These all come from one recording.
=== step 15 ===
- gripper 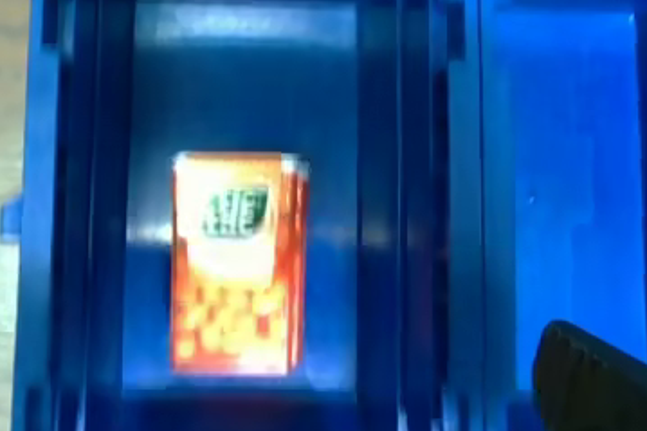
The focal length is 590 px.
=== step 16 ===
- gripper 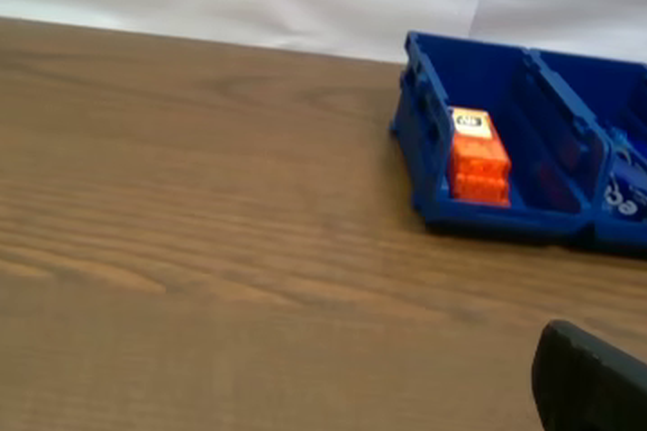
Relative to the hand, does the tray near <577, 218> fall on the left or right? right
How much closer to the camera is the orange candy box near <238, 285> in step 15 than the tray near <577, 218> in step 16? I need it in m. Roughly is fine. 0.20 m
